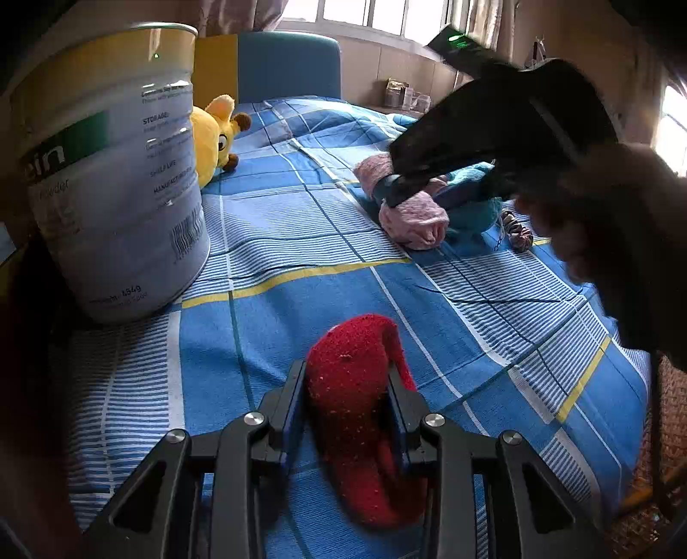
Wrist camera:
(1) How much extra depth does pixel x=246, y=163 have over pixel x=318, y=314? Roughly is fine. Don't use digits.
Solution: seventeen centimetres
(2) How much more distant from the viewpoint is pixel x=527, y=428 than pixel x=403, y=451? Roughly is fine. Don't use digits.
Solution: three centimetres
(3) farther from camera: pixel x=288, y=146 than pixel x=508, y=353? (yes/no)
Solution: yes
